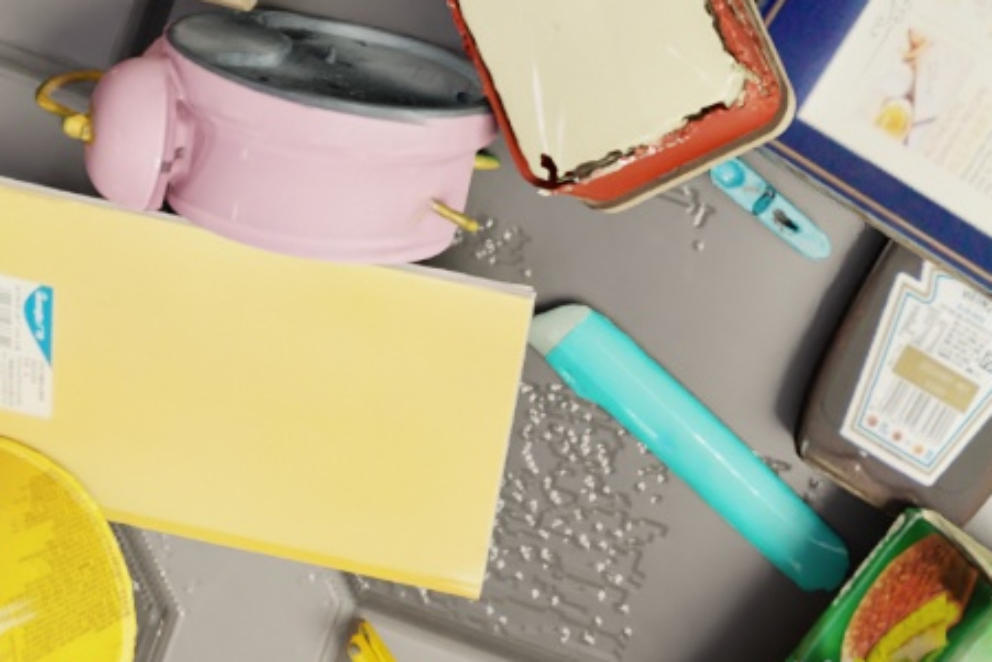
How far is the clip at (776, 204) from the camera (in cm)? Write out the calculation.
Opposite edges: (718, 163), (826, 258)
Actual size across the line of sight ≈ 5.2 cm
Apparent size = sqrt((826 - 718)^2 + (258 - 163)^2) = 144 px
Focal length ≈ 2020 px
Depth = focal length * actual size / apparent size = 2020 * 5.2 / 144 = 72.9 cm
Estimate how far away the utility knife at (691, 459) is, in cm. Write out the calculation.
Opposite edges: (539, 311), (842, 583)
Actual size across the line of sight ≈ 14.9 cm
Apparent size = sqrt((842 - 539)^2 + (583 - 311)^2) = 407 px
Depth = focal length * actual size / apparent size = 2020 * 14.9 / 407 = 74.0 cm
